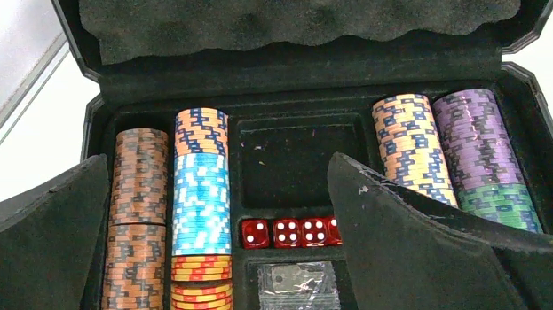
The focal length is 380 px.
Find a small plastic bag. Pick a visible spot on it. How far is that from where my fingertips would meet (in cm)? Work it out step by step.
Where the fingertips would meet: at (216, 166), depth ≈ 14.9 cm
Small plastic bag: at (298, 294), depth ≈ 25.8 cm
Forward = object depth - fingertip depth = 25.8 - 14.9 = 10.9 cm
Right of the fingertips ≈ 5.5 cm
Down from the fingertips ≈ 10.1 cm
Straight-line distance = √(forward² + right² + down²) = √(10.9² + 5.5² + 10.1²) = 15.8 cm
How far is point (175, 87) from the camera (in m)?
0.283
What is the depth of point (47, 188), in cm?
10.8
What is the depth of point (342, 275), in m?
0.258
